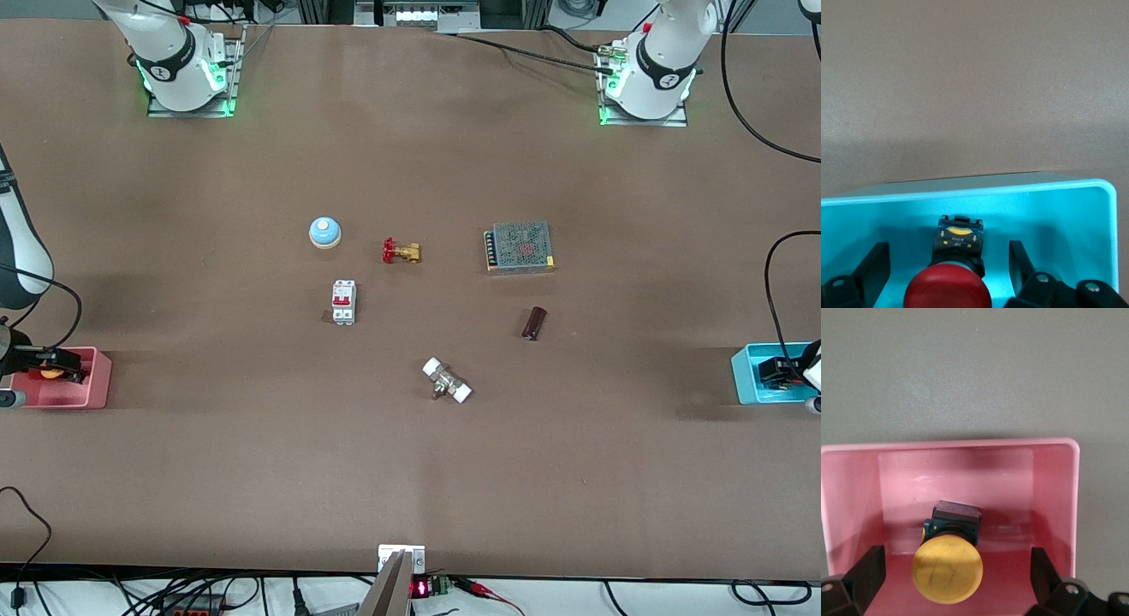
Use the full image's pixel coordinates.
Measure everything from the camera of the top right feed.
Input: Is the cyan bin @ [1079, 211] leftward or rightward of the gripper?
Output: right
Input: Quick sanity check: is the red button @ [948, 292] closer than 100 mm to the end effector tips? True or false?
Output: true
